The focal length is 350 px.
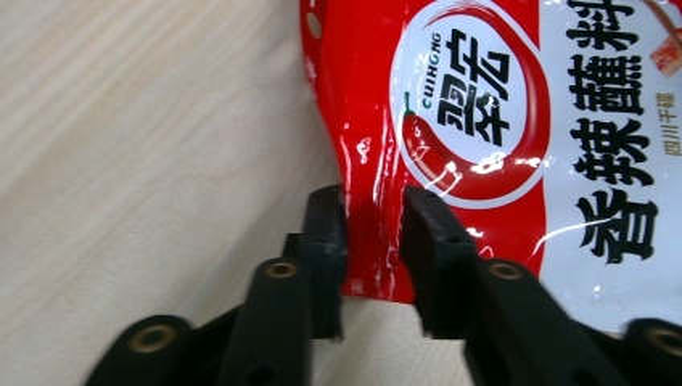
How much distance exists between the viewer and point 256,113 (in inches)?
4.64

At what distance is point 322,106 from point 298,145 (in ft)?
0.077

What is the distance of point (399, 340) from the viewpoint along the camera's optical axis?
10.9cm

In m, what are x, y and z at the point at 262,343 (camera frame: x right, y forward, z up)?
(-0.012, 0.051, -0.022)

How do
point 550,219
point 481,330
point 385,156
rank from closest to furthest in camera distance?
1. point 481,330
2. point 385,156
3. point 550,219

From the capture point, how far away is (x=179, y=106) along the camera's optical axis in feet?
0.374

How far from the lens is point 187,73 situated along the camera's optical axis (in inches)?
4.61

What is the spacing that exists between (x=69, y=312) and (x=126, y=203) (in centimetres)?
3.3

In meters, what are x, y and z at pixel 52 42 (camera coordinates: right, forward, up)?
(-0.093, 0.112, 0.049)

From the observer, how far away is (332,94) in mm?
97

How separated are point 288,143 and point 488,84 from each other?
0.259 feet

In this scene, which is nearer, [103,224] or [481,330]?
[481,330]

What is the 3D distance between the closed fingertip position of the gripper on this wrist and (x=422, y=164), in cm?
2.4

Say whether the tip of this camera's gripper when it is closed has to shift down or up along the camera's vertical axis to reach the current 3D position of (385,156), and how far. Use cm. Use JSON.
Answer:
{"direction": "up", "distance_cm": 1.8}

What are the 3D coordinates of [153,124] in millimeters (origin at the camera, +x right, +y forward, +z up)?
(-60, 111, 22)

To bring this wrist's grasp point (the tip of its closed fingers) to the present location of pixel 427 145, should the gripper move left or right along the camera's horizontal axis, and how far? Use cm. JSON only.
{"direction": "right", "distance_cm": 2.0}

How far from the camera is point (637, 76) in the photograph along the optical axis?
0.444ft

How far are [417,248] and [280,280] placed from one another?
34 millimetres

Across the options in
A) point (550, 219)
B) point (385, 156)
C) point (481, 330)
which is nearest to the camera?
point (481, 330)

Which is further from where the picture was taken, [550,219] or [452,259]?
[550,219]

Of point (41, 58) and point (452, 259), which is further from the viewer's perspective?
point (41, 58)

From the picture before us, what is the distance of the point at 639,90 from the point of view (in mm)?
134

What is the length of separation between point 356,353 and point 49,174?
10.6cm

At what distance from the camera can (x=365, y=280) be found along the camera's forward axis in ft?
0.299

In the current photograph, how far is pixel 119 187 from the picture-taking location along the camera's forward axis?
0.346ft

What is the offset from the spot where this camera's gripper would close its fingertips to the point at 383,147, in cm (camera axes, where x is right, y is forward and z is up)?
(0.2, -1.5, 2.0)

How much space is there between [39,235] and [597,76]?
0.654 feet
